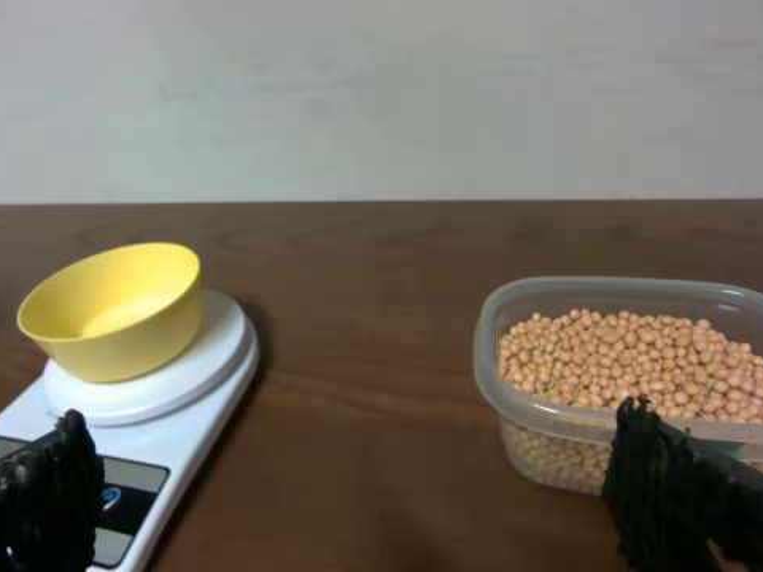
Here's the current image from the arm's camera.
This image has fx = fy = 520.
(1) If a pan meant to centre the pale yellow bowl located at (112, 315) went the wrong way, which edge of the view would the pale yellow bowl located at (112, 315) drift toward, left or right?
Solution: Left.
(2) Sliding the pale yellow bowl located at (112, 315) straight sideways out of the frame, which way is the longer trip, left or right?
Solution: Right.
